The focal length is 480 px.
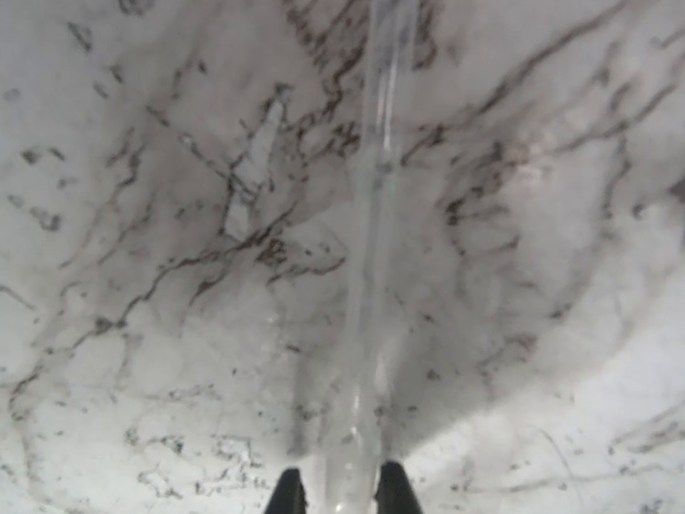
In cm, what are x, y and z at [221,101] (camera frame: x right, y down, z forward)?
(-1.7, -2.1, 6.7)

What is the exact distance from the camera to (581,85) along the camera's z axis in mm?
63

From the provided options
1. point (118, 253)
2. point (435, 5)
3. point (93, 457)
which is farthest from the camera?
point (93, 457)

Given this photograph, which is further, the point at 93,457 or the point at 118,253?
the point at 93,457

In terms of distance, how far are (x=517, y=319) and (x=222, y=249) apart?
51 mm

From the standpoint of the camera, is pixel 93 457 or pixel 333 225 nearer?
pixel 333 225

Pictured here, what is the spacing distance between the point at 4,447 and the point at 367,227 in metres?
0.097

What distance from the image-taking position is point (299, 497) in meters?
0.086

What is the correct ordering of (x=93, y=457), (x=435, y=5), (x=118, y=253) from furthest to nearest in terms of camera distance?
(x=93, y=457)
(x=118, y=253)
(x=435, y=5)

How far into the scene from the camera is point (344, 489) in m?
0.109

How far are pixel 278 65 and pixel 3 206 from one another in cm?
5.2

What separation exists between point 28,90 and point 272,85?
3.6 cm

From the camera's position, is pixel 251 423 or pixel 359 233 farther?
pixel 251 423

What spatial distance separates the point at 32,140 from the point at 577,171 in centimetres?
8.2

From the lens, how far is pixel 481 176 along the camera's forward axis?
7.1 centimetres

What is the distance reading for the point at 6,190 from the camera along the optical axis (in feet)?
0.249

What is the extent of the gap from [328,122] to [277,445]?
67mm

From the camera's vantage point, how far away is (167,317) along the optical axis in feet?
0.286

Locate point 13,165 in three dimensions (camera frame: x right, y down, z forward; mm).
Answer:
(-52, -14, 73)

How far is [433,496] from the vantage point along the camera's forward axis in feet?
0.357

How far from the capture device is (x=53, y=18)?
0.062 m

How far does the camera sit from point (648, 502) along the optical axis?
106mm

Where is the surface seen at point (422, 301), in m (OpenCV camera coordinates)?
(0.013, 0.007, 0.083)
